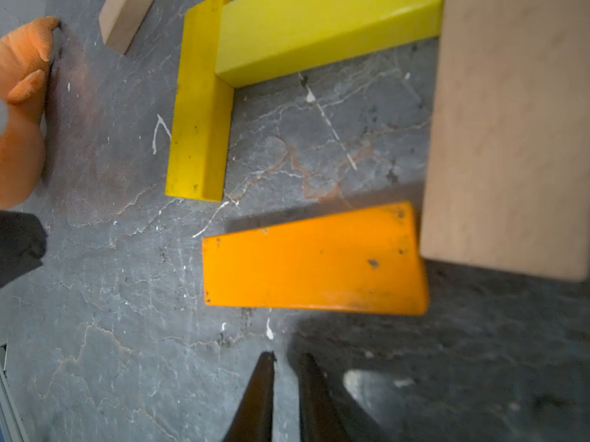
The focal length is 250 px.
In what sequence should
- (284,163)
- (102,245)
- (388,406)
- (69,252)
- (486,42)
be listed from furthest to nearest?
1. (69,252)
2. (102,245)
3. (284,163)
4. (388,406)
5. (486,42)

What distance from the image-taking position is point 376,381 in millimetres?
84

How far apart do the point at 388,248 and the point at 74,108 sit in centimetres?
33.2

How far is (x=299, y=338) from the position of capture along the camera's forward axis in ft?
0.326

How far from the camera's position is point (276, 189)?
11.0 cm

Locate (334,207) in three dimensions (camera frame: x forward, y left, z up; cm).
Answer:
(9.5, -1.5, 0.5)

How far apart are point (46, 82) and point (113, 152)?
0.719ft

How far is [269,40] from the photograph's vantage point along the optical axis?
97 mm

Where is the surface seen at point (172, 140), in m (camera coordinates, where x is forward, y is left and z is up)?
(0.127, 0.063, 0.039)

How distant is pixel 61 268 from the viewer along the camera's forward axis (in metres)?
0.251

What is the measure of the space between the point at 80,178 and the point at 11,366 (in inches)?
12.22

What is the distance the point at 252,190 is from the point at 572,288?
106 mm

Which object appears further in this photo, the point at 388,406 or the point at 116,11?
the point at 116,11

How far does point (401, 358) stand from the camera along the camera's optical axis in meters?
0.080

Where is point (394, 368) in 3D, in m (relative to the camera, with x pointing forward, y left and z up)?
(0.081, -0.031, -0.044)

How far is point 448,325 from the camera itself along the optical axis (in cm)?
7.4

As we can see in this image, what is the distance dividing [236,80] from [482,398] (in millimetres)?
139

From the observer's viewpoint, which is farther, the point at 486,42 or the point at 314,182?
the point at 314,182

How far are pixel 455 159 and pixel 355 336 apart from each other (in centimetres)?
6.0

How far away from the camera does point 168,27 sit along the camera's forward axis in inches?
6.44

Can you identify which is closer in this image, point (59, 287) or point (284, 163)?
point (284, 163)

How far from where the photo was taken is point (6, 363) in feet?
1.164

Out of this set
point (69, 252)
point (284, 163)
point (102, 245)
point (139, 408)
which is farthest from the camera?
point (69, 252)
